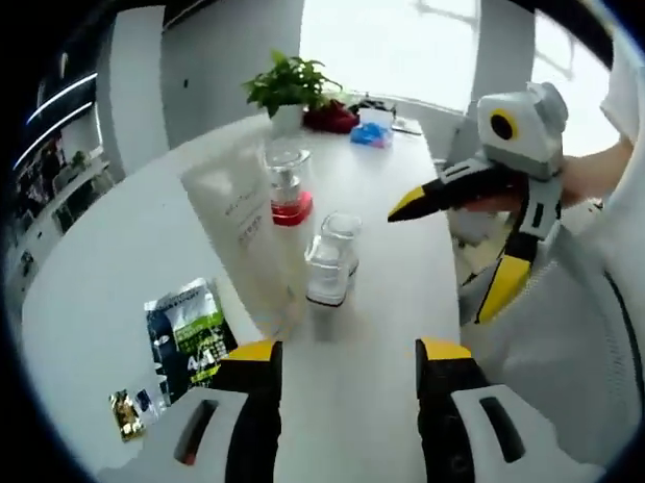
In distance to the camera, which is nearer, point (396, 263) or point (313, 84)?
point (396, 263)

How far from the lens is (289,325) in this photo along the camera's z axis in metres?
0.204

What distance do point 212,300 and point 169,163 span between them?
2.423ft

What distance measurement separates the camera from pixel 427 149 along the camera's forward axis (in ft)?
2.474

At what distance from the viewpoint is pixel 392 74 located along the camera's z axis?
1.581 m

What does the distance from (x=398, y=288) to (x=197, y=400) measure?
9.87 inches

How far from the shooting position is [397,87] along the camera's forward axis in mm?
1655

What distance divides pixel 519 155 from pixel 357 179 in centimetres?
39.4

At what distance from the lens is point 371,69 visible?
1606 mm

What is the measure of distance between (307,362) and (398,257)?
19.2 centimetres

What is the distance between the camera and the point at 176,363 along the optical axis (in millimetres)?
175

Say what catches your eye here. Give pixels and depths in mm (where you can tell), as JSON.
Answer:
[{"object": "potted plant", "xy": [290, 83], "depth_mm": 699}, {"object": "long white table", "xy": [113, 252]}]

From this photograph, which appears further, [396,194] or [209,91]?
[209,91]

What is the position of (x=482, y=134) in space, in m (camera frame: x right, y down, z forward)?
(0.139, -0.097, 0.139)

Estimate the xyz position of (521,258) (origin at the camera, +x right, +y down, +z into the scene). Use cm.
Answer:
(13.1, 1.0, 10.1)

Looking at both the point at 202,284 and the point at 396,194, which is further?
the point at 396,194

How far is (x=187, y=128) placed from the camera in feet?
7.634

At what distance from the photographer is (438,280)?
0.268 meters
